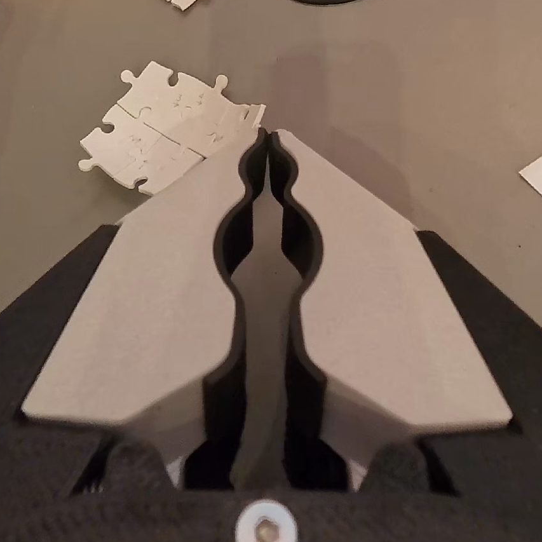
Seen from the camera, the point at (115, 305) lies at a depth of 3in.
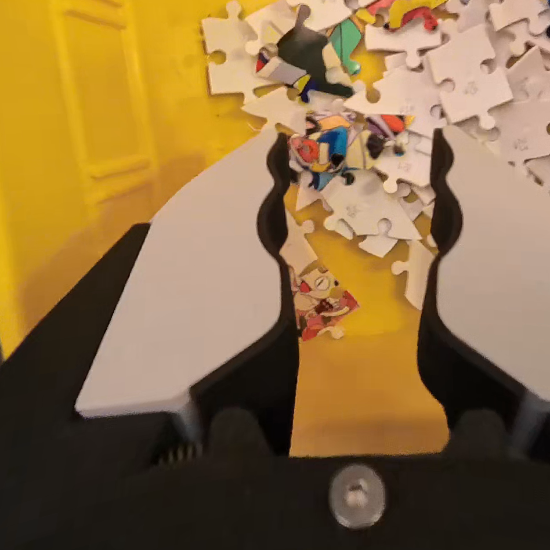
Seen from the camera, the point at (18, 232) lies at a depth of 4in.
